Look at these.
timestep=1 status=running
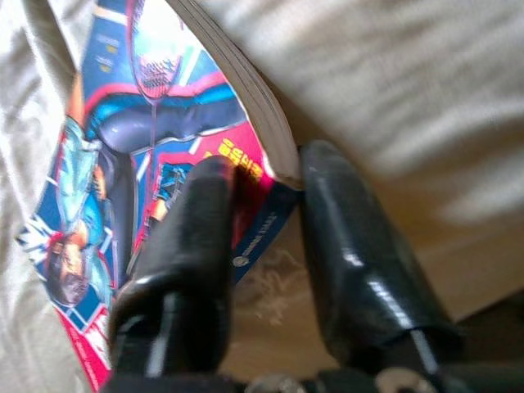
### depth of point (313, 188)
Approx. 8.3cm.

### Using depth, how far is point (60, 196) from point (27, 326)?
Approx. 12.4cm.

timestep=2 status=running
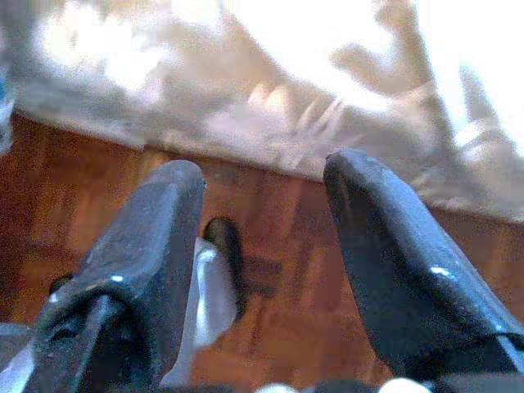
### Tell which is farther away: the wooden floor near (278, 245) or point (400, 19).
The wooden floor near (278, 245).

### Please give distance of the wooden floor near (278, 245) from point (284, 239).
Approx. 1.7cm.

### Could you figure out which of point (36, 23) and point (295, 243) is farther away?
Point (295, 243).

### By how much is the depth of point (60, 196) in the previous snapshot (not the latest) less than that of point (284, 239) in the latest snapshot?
48.2cm.

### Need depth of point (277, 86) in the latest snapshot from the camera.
Approx. 29.4cm.

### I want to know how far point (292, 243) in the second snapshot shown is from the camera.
Approx. 70.1cm.

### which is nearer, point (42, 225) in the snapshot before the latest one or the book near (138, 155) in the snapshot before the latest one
The book near (138, 155) in the snapshot before the latest one.

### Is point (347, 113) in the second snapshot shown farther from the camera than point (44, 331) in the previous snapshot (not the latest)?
Yes.

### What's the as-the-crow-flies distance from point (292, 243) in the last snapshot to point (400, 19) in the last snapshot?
Approx. 51.3cm.

